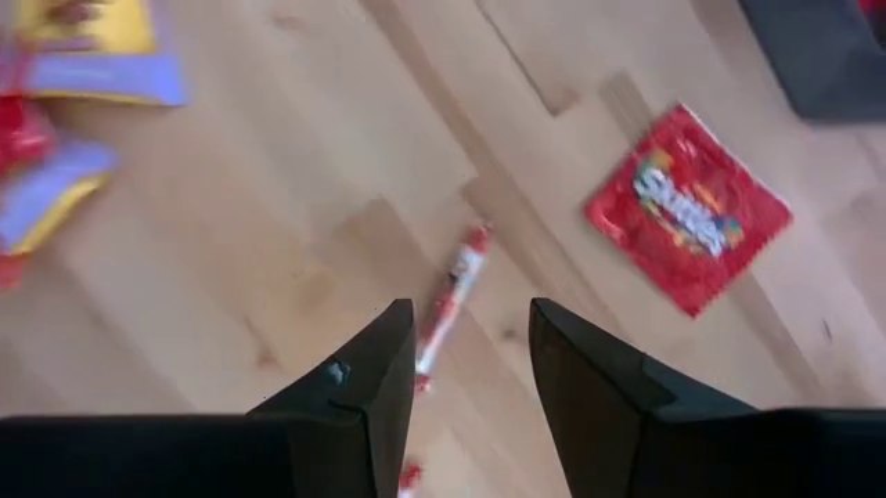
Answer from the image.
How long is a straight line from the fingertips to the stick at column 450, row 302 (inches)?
roughly 4.4 in

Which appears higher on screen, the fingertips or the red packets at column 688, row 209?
In the image, the red packets at column 688, row 209 appears higher than the fingertips.

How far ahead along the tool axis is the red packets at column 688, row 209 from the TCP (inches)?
4.7 in in the pointing direction.

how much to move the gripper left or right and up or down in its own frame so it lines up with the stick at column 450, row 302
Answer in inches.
Move the gripper 0.2 in left and 1.8 in down.

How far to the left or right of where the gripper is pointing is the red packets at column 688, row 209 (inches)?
Estimate: 4.5 in right.

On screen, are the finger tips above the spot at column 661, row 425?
Yes.

